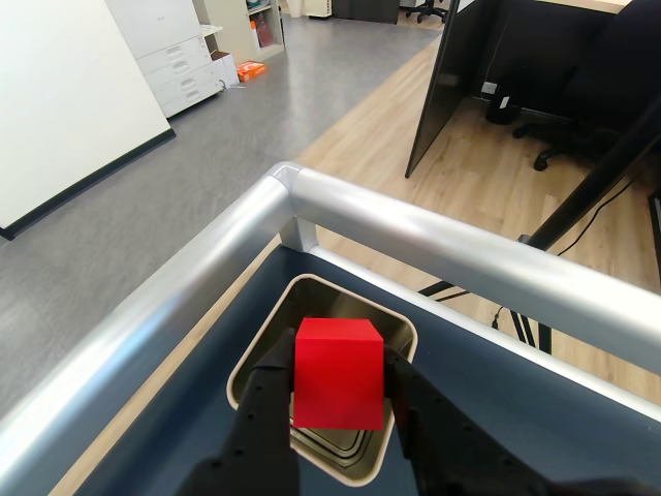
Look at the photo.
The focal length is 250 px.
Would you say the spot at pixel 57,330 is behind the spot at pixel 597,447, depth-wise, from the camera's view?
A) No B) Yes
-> B
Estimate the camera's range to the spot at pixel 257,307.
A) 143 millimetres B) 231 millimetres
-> B
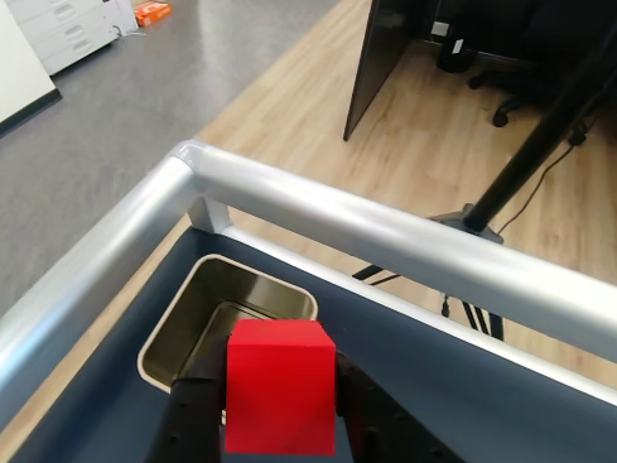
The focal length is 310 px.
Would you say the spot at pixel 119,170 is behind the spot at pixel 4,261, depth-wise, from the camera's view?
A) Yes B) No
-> A
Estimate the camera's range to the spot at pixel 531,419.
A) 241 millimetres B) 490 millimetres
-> A
